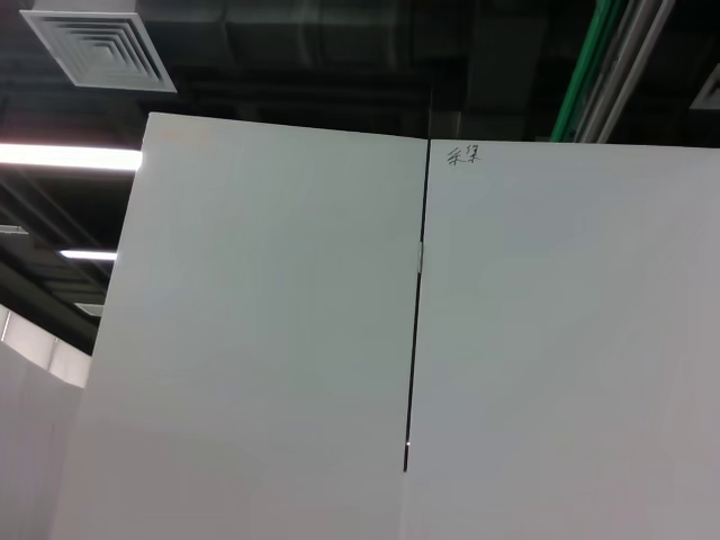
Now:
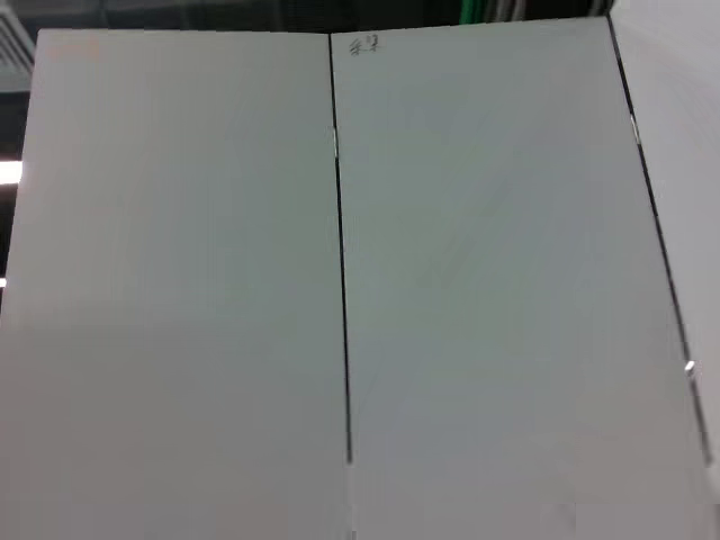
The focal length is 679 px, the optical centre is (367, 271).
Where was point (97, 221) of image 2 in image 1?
[180, 314]
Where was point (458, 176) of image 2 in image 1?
[543, 309]
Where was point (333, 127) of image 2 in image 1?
[420, 240]
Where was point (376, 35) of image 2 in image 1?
[476, 145]
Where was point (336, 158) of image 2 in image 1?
[419, 274]
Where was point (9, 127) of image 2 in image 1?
[126, 118]
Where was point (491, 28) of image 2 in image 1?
[598, 150]
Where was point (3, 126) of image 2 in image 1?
[121, 116]
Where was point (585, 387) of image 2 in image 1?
out of view
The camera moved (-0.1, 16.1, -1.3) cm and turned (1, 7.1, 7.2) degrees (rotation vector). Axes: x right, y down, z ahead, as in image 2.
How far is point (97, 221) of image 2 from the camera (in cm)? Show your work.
Match in image 1: (180, 314)
Lens distortion: small
With the camera's turn undone = (180, 314) rotated by (-1, -7.1, -7.2) degrees = (94, 358)
Disparity in y = 358 - 221 = 137 px
Pixels from centre = 358 - 271 = 87 px
Depth = (focal length * move down - pixels from centre * move ahead) / disparity = (679 * 16.1 - 87 * (-1.3)) / 137 = (10931.9 - (-113.1)) / 137 = 11045 / 137 = 80.6 cm
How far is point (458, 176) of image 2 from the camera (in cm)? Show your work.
Match in image 1: (543, 309)
Lens distortion: small
With the camera's turn undone = (543, 309) rotated by (-1, -7.1, -7.2) degrees = (460, 303)
Disparity in y = 303 - 176 = 127 px
Pixels from centre = 303 - 271 = 32 px
Depth = (focal length * move down - pixels from centre * move ahead) / disparity = (679 * 16.1 - 32 * (-1.3)) / 127 = (10931.9 - (-41.6)) / 127 = 10973.5 / 127 = 86.4 cm
